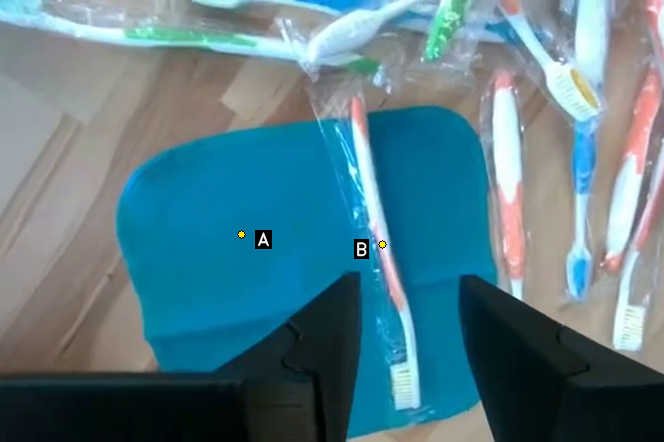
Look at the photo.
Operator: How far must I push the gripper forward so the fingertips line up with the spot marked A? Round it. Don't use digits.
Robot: Ten centimetres.
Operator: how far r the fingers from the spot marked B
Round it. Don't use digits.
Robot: Eleven centimetres.
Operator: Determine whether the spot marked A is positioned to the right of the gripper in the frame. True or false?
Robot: False.
